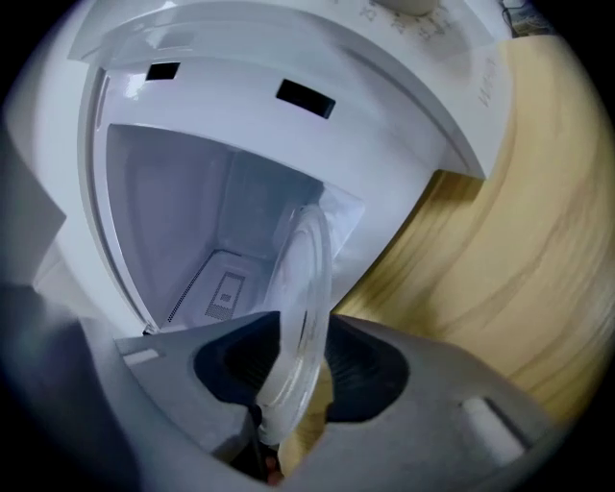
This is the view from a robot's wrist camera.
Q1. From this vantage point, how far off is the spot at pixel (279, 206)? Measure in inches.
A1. 13.5 in

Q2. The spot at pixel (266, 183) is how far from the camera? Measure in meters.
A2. 0.309 m

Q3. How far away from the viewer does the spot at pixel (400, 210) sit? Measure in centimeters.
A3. 8.0 cm

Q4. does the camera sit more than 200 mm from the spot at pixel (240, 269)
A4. Yes

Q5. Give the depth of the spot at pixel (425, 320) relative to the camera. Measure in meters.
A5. 0.069 m

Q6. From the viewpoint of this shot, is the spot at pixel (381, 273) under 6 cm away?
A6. No

